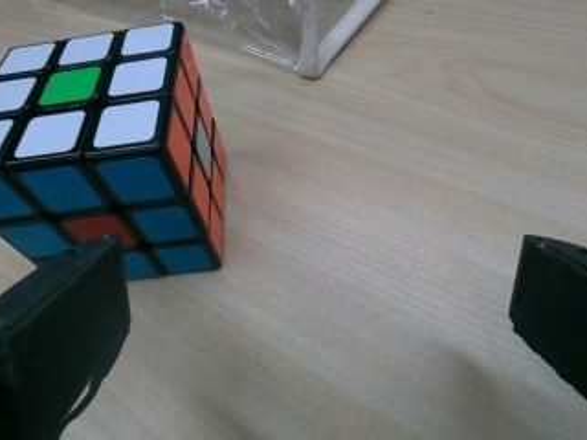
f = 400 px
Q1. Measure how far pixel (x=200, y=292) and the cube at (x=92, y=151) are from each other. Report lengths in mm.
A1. About 58 mm, straight-line.

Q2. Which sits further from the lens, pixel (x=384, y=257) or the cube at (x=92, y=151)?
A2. Pixel (x=384, y=257), by depth.

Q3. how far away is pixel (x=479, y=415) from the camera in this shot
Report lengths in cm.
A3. 10.0 cm or so.

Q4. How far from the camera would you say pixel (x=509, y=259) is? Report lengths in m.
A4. 0.124 m.

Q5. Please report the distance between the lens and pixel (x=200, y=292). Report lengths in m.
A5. 0.128 m from the camera.

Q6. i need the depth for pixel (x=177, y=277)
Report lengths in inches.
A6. 5.2 in or so.

